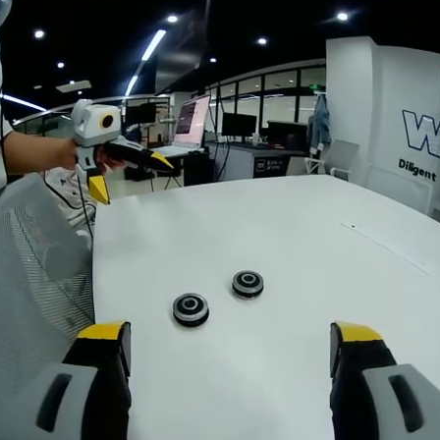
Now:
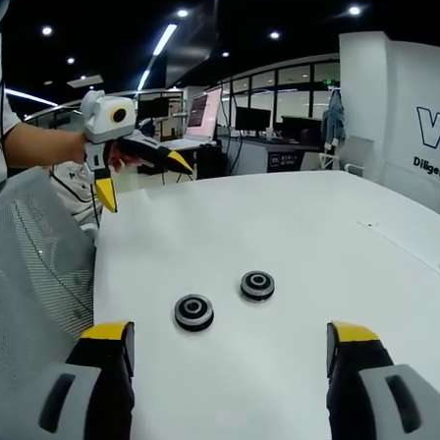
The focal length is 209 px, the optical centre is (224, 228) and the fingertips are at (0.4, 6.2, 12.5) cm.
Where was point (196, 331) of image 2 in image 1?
[193, 327]
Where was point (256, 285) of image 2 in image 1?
[247, 283]
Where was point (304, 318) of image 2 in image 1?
[296, 316]
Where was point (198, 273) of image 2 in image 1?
[192, 274]
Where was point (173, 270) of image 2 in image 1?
[167, 271]
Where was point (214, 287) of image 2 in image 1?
[207, 285]
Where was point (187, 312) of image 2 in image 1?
[184, 309]
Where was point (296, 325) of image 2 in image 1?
[285, 320]
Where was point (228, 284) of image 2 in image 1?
[220, 282]
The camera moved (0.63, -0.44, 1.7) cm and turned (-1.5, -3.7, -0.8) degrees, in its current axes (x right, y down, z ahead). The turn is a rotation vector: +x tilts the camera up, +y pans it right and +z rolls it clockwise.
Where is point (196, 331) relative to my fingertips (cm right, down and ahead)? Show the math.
In image 1: (193, 327)
Lens distortion: large, but it has little effect on this depth
With the camera's turn undone = (193, 327) rotated by (1.5, 3.7, 0.8) degrees = (206, 319)
Disparity in y = 319 - 331 = -12 px
Pixels from centre = 319 - 228 = 91 px
Depth = (focal length × move down - pixels from centre × move ahead) / disparity = (209 × (-0.44) - 91 × 1.7) / (-12) = (-91.96 - 154.7) / (-12) = -246.66 / (-12) = 20.6 cm
Right of the camera ≈ -3.0 cm
Down from the camera ≈ 11.3 cm
From the fingertips = (right, down, depth) - fingertips = (-3.0, 11.3, 20.6) - (0.4, 6.2, 12.5) = (-3.4, 5.1, 8.1) cm
Between the fingers? no
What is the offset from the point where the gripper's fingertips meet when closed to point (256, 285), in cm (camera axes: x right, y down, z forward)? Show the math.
In image 1: (247, 283)
Lens distortion: small
With the camera's turn undone = (247, 283) rotated by (1.5, 3.7, 0.8) degrees = (260, 278)
Disparity in y = 278 - 285 = -7 px, too small to triangulate
Estimated depth ≈ 24.4 cm
Right of the camera ≈ 3.9 cm
Down from the camera ≈ 6.9 cm
From the fingertips = (right, down, depth) - fingertips = (3.9, 6.9, 24.4) - (0.4, 6.2, 12.5) = (3.5, 0.7, 11.9) cm
Between the fingers? no
